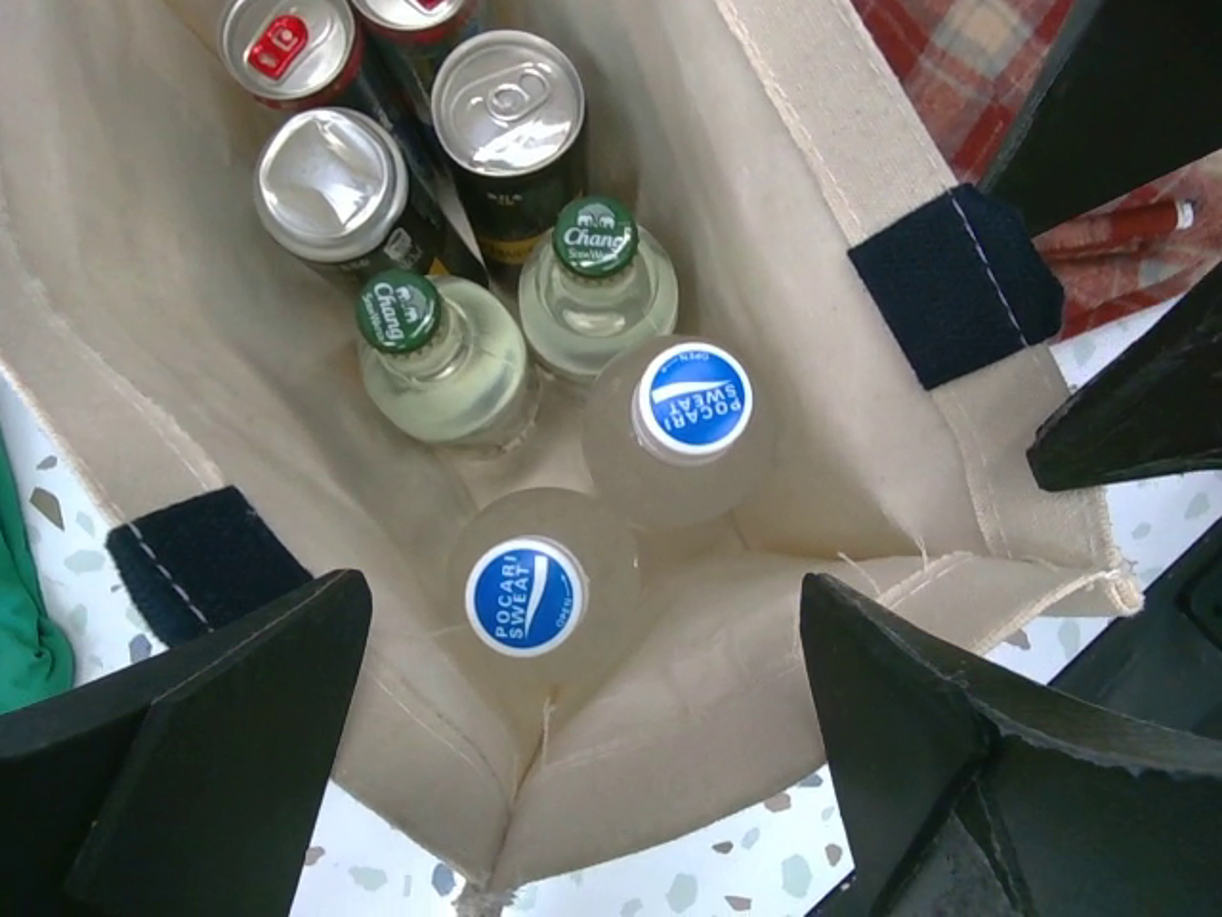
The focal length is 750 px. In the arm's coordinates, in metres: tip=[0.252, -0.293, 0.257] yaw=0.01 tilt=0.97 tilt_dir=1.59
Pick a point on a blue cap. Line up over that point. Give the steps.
Blue cap: pixel (527, 583)
Spot straight below the gripper: (590, 581)
Error right in the image ≈ -0.015 m
Error up in the image ≈ -0.001 m
Image right, in the arm's axes = (cos(yaw), sin(yaw)) = (cos(0.01), sin(0.01)) = (1.000, 0.010)
Image up, in the arm's axes = (-sin(yaw), cos(yaw)) = (-0.010, 1.000)
Move = error right × image right + error up × image up = -0.015 × (1.000, 0.010) + (-0.001) × (-0.010, 1.000) = (-0.015, -0.001) m
Goal = tip + move = (0.252, -0.293) + (-0.015, -0.001) = (0.237, -0.294) m
Length of the move = √((-0.015)² + (-0.001)²) = 0.015 m
Already lined up (within 0.02 m)? 0.015 < 0.02, so yes
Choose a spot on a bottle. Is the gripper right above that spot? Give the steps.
Bottle: pixel (600, 287)
Spot straight below the gripper: (590, 581)
Error right in the image ≈ 0.001 m
Error up in the image ≈ 0.093 m
Image right, in the arm's axes = (cos(yaw), sin(yaw)) = (cos(0.01), sin(0.01)) = (1.000, 0.010)
Image up, in the arm's axes = (-sin(yaw), cos(yaw)) = (-0.010, 1.000)
Move = error right × image right + error up × image up = 0.001 × (1.000, 0.010) + 0.093 × (-0.010, 1.000) = (0.000, 0.093) m
Goal = tip + move = (0.252, -0.293) + (0.000, 0.093) = (0.252, -0.200) m
Length of the move = √(0.000² + 0.093²) = 0.093 m
Lined up (within 0.02 m)? 0.093 ≥ 0.02, so no
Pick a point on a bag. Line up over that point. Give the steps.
Bag: pixel (172, 344)
Spot straight below the gripper: (590, 581)
Error right in the image ≈ -0.115 m
Error up in the image ≈ 0.062 m
Image right, in the arm's axes = (cos(yaw), sin(yaw)) = (cos(0.01), sin(0.01)) = (1.000, 0.010)
Image up, in the arm's axes = (-sin(yaw), cos(yaw)) = (-0.010, 1.000)
Move = error right × image right + error up × image up = -0.115 × (1.000, 0.010) + 0.062 × (-0.010, 1.000) = (-0.116, 0.061) m
Goal = tip + move = (0.252, -0.293) + (-0.116, 0.061) = (0.136, -0.232) m
Length of the move = √((-0.116)² + 0.061²) = 0.131 m
Already lined up (within 0.02 m)? 0.131 ≥ 0.02, so no
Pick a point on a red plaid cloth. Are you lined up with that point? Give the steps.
Red plaid cloth: pixel (965, 58)
Spot straight below the gripper: (590, 581)
Error right in the image ≈ 0.187 m
Error up in the image ≈ 0.265 m
Image right, in the arm's axes = (cos(yaw), sin(yaw)) = (cos(0.01), sin(0.01)) = (1.000, 0.010)
Image up, in the arm's axes = (-sin(yaw), cos(yaw)) = (-0.010, 1.000)
Move = error right × image right + error up × image up = 0.187 × (1.000, 0.010) + 0.265 × (-0.010, 1.000) = (0.184, 0.267) m
Goal = tip + move = (0.252, -0.293) + (0.184, 0.267) = (0.436, -0.026) m
Length of the move = √(0.184² + 0.267²) = 0.324 m
Lined up (within 0.02 m)? 0.324 ≥ 0.02, so no
